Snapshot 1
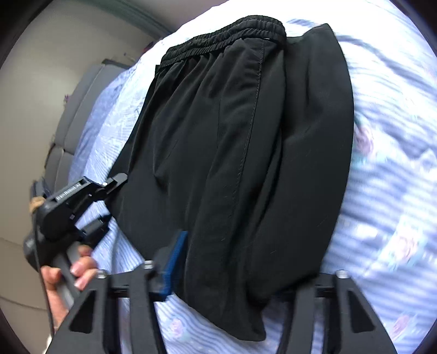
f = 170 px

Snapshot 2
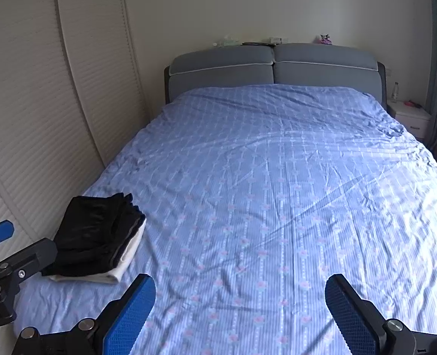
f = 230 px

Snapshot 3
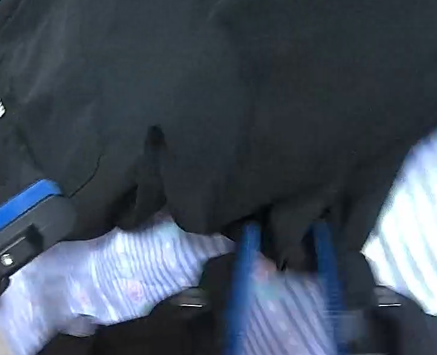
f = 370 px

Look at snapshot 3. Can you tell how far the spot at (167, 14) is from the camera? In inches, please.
The distance between the lens and the spot at (167, 14) is 5.7 inches.
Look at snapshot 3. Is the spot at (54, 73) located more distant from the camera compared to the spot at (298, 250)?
Yep
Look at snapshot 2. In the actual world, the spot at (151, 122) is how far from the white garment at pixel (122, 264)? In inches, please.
The straight-line distance between the spot at (151, 122) and the white garment at pixel (122, 264) is 46.5 inches.
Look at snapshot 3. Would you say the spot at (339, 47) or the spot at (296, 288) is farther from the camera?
From the camera's viewpoint, the farther of the spot at (339, 47) and the spot at (296, 288) is the spot at (296, 288).
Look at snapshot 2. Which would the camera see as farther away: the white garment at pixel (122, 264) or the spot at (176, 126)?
Looking at the white garment at pixel (122, 264) and the spot at (176, 126), the one further back is the spot at (176, 126).
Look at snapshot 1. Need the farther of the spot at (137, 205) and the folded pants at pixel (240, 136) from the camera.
From the camera's viewpoint, the farther of the spot at (137, 205) and the folded pants at pixel (240, 136) is the spot at (137, 205).
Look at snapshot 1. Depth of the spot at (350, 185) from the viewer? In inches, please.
From the lens, the spot at (350, 185) is about 2.8 inches away.
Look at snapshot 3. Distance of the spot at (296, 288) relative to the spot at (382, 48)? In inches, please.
The distance of the spot at (382, 48) from the spot at (296, 288) is about 3.7 inches.
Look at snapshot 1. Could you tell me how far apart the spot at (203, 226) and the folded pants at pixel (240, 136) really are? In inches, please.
Taking depth into account, the spot at (203, 226) and the folded pants at pixel (240, 136) are 2.2 inches apart.
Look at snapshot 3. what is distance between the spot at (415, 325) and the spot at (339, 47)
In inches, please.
The distance of the spot at (415, 325) from the spot at (339, 47) is about 2.6 inches.
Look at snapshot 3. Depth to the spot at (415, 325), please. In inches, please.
Relative to the camera, the spot at (415, 325) sits at a depth of 2.5 inches.
